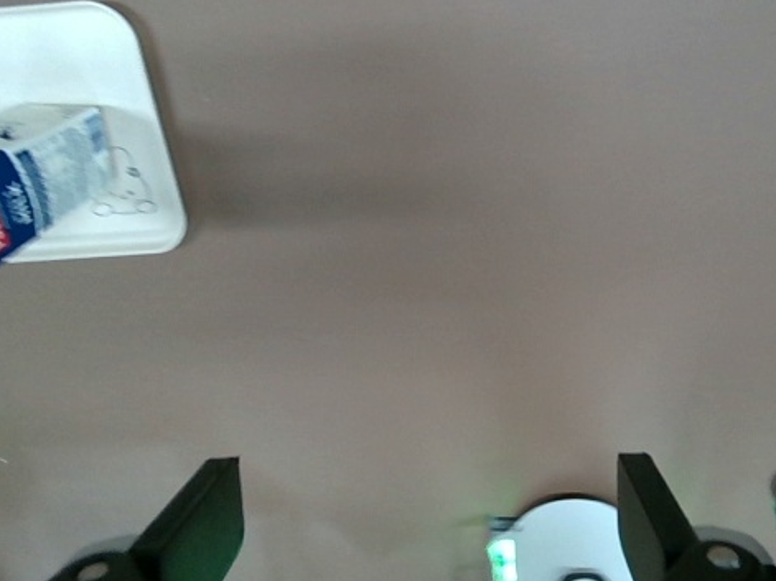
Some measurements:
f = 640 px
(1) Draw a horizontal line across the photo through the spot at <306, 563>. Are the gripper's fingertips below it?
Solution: No
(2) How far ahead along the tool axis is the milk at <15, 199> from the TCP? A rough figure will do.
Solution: Approx. 11 inches
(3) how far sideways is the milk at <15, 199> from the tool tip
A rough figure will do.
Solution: 12 inches to the left
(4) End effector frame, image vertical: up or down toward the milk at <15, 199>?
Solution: Up
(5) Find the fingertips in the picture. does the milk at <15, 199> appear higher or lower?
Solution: Higher
